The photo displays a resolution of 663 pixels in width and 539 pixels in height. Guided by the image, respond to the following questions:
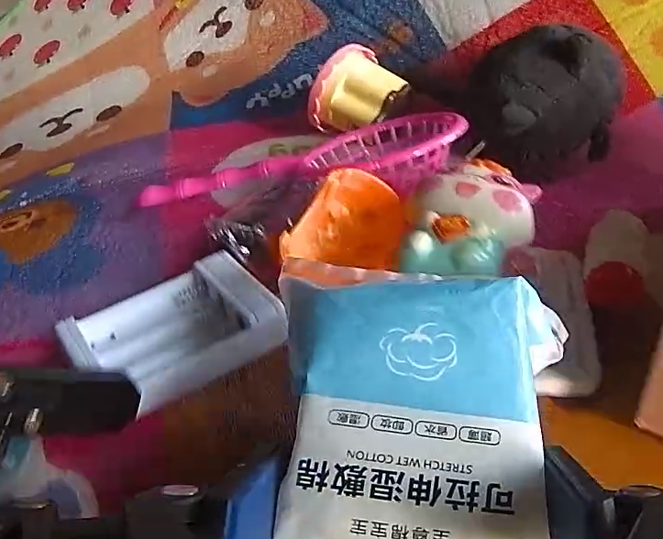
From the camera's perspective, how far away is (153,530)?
3.25 inches

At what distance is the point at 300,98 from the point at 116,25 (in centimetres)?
23.2

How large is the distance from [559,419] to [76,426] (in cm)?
14.7

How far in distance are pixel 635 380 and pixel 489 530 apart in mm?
132

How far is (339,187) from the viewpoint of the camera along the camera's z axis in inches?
11.00

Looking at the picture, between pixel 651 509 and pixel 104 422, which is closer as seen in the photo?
pixel 651 509

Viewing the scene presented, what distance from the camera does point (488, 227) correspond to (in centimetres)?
24.0

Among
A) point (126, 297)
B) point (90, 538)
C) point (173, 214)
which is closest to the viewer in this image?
point (90, 538)

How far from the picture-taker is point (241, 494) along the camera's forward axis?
0.339 ft

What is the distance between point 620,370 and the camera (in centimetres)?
22.1

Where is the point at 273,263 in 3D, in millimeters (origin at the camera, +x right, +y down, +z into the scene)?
(-23, -2, 273)

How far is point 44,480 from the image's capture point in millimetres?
202

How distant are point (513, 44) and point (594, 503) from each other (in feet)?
0.965

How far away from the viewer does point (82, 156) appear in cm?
42.1

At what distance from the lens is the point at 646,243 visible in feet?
0.834

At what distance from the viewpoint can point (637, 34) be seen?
370mm

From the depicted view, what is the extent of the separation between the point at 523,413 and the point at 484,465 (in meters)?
0.013

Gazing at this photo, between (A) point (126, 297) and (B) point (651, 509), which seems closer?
(B) point (651, 509)

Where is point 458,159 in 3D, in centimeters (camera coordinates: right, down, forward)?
(5.4, -4.8, 29.2)

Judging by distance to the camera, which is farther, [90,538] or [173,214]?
[173,214]

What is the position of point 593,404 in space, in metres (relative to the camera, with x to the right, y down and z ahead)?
(0.086, 0.045, 0.211)

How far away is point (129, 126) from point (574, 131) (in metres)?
0.297

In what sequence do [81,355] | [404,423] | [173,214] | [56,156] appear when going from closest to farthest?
[404,423], [81,355], [173,214], [56,156]
